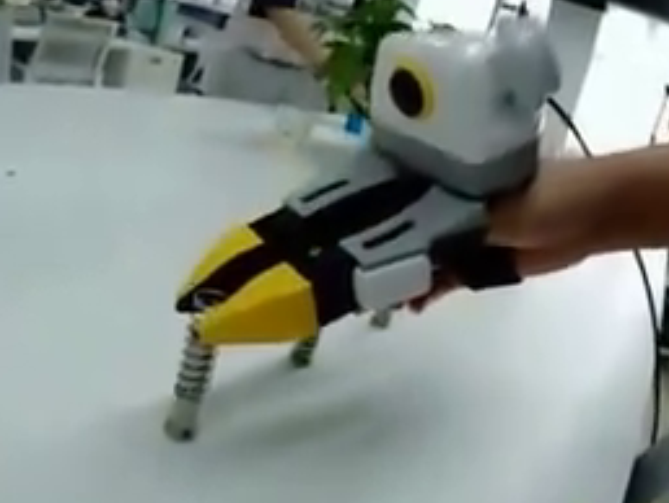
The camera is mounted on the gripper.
Input: Estimate the camera's range to pixel (x=175, y=263). (Unit: cm) Number only.
Output: 40.9
Input: Which of pixel (x=154, y=291) and pixel (x=172, y=496) is at the front, depth-wise?
Output: pixel (x=172, y=496)
Input: In this picture, how far from the camera is pixel (x=374, y=460)? (Unit: cm) Number only.
Output: 26.6
Input: Could you estimate how far pixel (x=426, y=193) is from the camera? (Unit: cm) Number only.
Output: 25.1
Input: the camera and pixel (x=234, y=390) less than 10 cm apart? Yes or no?
Output: no
Input: How far from the camera would you say pixel (x=486, y=335) is? (Unit: cm) Number only.
Output: 46.0
